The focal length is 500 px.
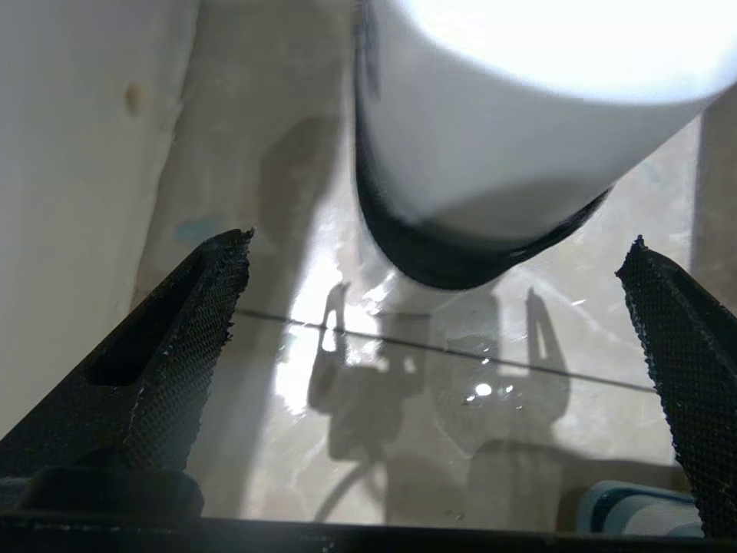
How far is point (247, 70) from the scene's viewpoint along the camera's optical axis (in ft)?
0.85

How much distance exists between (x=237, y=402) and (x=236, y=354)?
0.02 metres

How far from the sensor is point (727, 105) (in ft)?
0.90

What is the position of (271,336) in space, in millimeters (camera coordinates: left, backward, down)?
(48, -245, 29)

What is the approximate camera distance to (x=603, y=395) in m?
0.25

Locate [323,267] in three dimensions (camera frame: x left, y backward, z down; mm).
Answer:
(23, -251, -5)

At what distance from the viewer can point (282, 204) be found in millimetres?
252

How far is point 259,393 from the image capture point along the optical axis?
0.24 m

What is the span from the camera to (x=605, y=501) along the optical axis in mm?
229

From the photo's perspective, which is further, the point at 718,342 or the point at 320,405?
the point at 320,405

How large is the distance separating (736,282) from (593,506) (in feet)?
0.45

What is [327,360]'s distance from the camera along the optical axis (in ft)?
0.80

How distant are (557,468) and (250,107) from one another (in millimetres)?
244

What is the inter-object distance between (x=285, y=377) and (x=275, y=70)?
159 millimetres

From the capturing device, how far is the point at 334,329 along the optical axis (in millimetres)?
247
